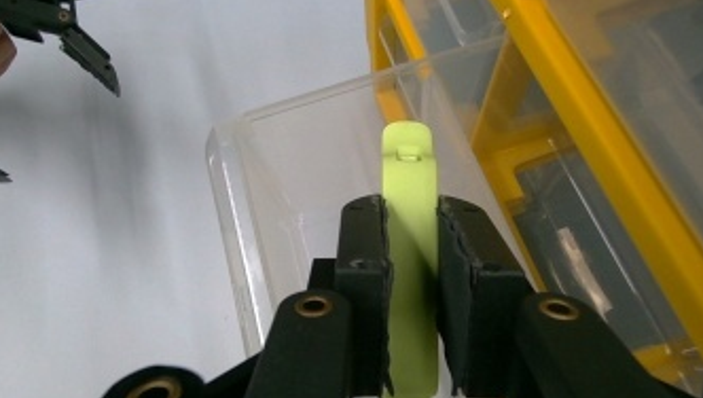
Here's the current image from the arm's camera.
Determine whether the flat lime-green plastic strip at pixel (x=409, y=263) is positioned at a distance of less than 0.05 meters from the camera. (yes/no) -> no
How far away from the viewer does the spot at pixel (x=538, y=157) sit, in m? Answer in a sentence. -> The estimated depth of the spot at pixel (x=538, y=157) from the camera is 0.218 meters.
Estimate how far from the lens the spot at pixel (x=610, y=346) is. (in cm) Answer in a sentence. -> The depth of the spot at pixel (x=610, y=346) is 5.9 centimeters.
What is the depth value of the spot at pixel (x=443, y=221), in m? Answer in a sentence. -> The camera is separated from the spot at pixel (x=443, y=221) by 0.090 meters.
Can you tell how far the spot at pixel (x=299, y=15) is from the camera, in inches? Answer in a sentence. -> The distance between the lens and the spot at pixel (x=299, y=15) is 17.1 inches.
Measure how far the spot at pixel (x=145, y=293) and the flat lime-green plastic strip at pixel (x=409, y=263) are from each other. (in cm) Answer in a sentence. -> The actual distance between the spot at pixel (x=145, y=293) and the flat lime-green plastic strip at pixel (x=409, y=263) is close to 29.3 centimeters.
